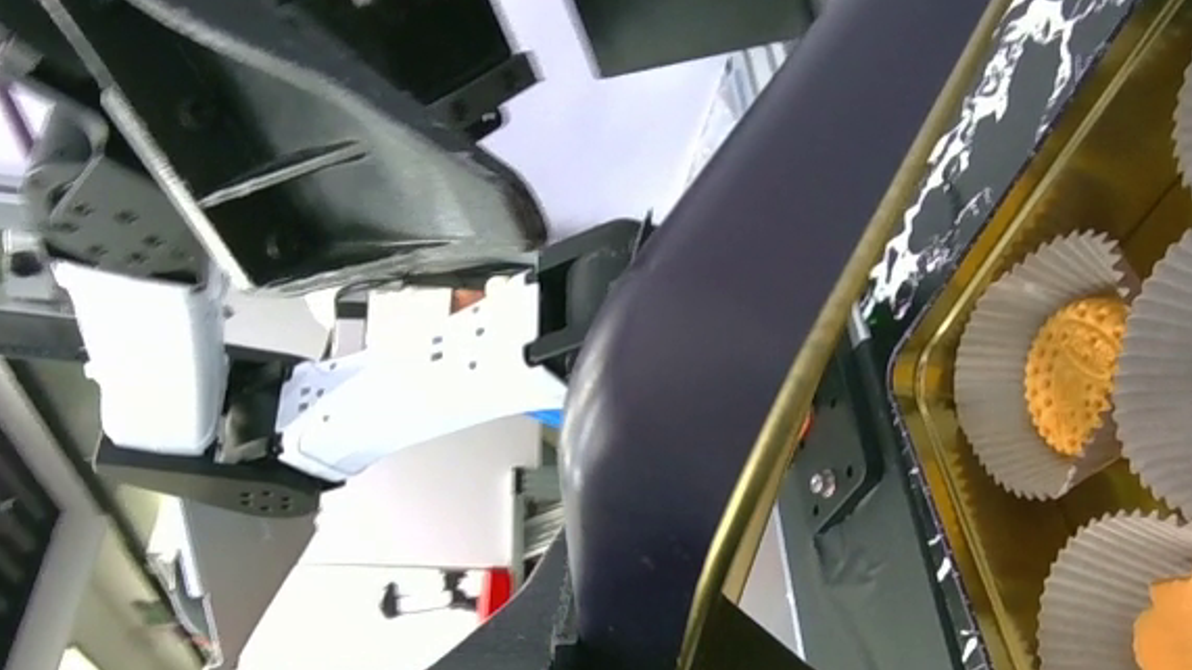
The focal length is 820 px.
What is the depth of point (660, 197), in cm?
75.6
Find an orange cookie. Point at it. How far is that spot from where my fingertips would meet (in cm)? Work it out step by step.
Where the fingertips would meet: at (624, 539), depth ≈ 14.9 cm
Orange cookie: at (1078, 341), depth ≈ 24.4 cm
Ahead = object depth − fingertip depth = 24.4 − 14.9 = 9.5 cm
Right of the fingertips ≈ 13.5 cm
Down from the fingertips ≈ -4.7 cm
Total distance = √(ahead² + right² + down²) = √(9.5² + 13.5² + (-4.7)²) = 17.2 cm
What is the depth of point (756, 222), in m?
0.062
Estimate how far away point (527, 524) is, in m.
2.517
